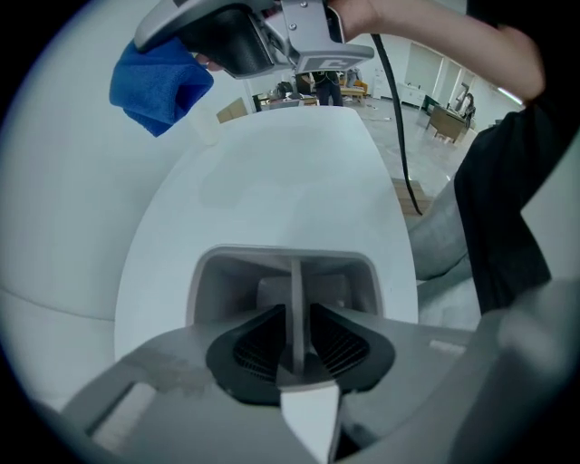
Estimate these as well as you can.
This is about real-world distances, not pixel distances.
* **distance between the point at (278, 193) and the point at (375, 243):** 0.167 meters
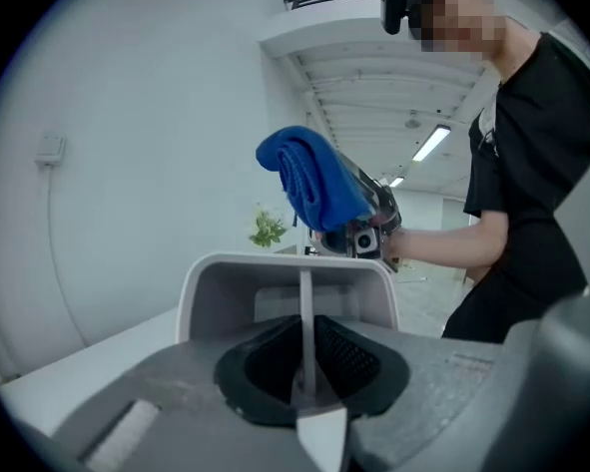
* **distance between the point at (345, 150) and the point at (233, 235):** 2.946 meters
